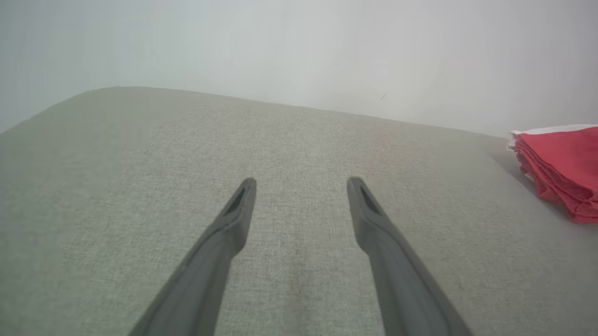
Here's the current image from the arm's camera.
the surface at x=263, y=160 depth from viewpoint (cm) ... 25.3
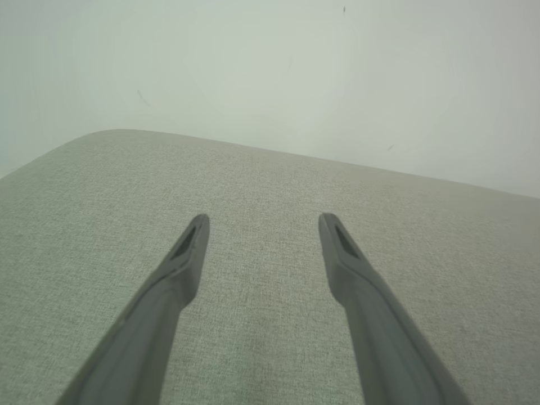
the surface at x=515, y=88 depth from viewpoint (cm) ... 59.4
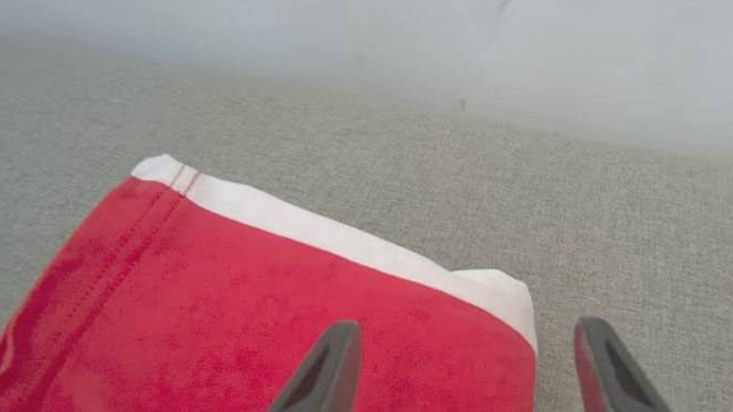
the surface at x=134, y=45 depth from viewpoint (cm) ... 59.5
